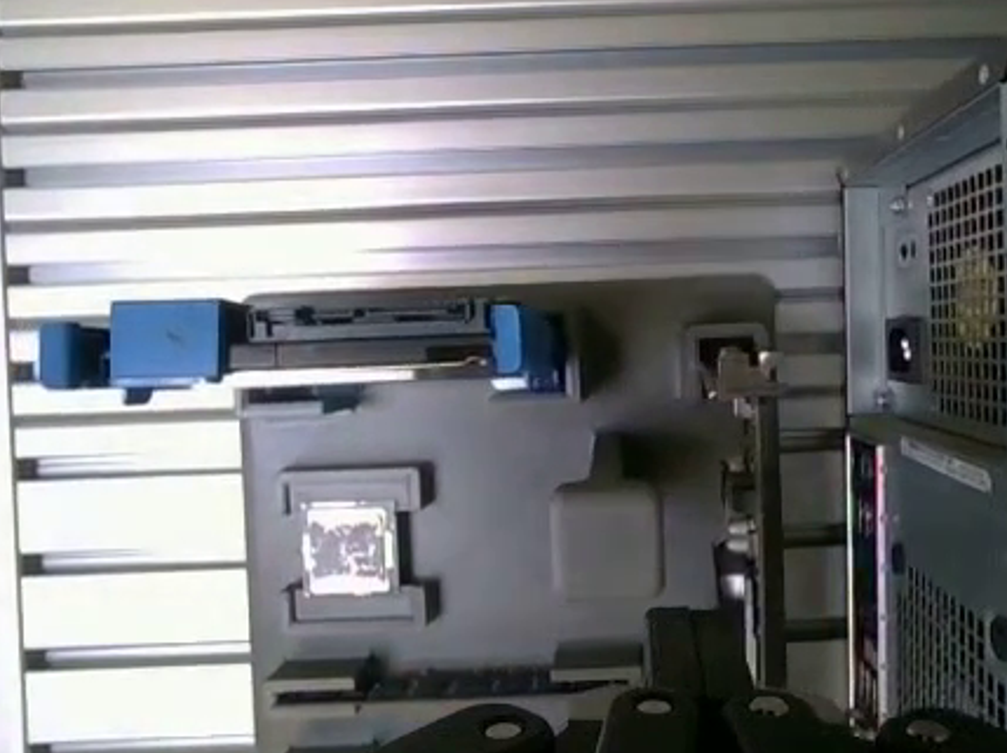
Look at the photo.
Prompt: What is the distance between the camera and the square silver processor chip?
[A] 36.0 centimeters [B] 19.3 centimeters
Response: A

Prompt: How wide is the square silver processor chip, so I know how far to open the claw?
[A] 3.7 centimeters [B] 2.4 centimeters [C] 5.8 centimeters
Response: A

